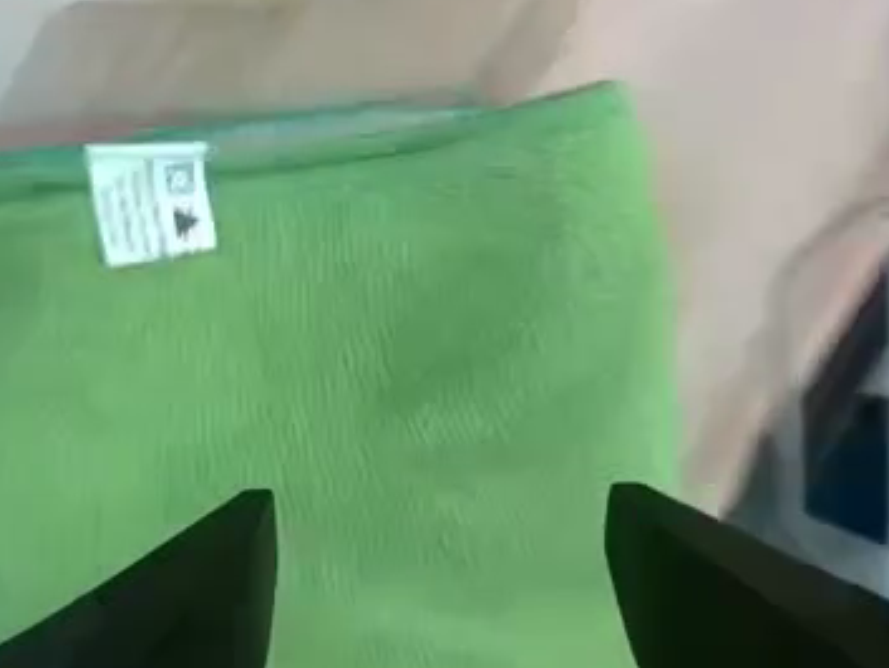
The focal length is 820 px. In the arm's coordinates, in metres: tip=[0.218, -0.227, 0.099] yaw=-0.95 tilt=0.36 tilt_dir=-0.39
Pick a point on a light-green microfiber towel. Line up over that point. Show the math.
Light-green microfiber towel: at (396, 361)
Going straight down, the gripper lands at: (294, 408)
Gap right in the image ≈ 0.024 m
Gap up in the image ≈ 0.010 m
Image right, in the arm's axes = (cos(yaw), sin(yaw)) = (cos(-0.95), sin(-0.95)) = (0.582, -0.813)
Image up, in the arm's axes = (-sin(yaw), cos(yaw)) = (0.813, 0.582)
Move = gap right × image right + gap up × image up = 0.024 × (0.582, -0.813) + 0.010 × (0.813, 0.582) = (0.022, -0.014) m
Goal = tip + move = (0.218, -0.227) + (0.022, -0.014) = (0.240, -0.241) m
Length of the move = √(0.022² + (-0.014)²) = 0.026 m
Lined up before the move (within 0.02 m)? 0.026 ≥ 0.02, so no
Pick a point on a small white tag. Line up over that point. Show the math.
Small white tag: at (149, 187)
Going straight down, the gripper lands at: (294, 408)
Gap right in the image ≈ -0.031 m
Gap up in the image ≈ 0.049 m
Image right, in the arm's axes = (cos(yaw), sin(yaw)) = (cos(-0.95), sin(-0.95)) = (0.582, -0.813)
Image up, in the arm's axes = (-sin(yaw), cos(yaw)) = (0.813, 0.582)
Move = gap right × image right + gap up × image up = -0.031 × (0.582, -0.813) + 0.049 × (0.813, 0.582) = (0.022, 0.054) m
Goal = tip + move = (0.218, -0.227) + (0.022, 0.054) = (0.240, -0.173) m
Length of the move = √(0.022² + 0.054²) = 0.058 m
Lined up before the move (within 0.02 m)? 0.058 ≥ 0.02, so no
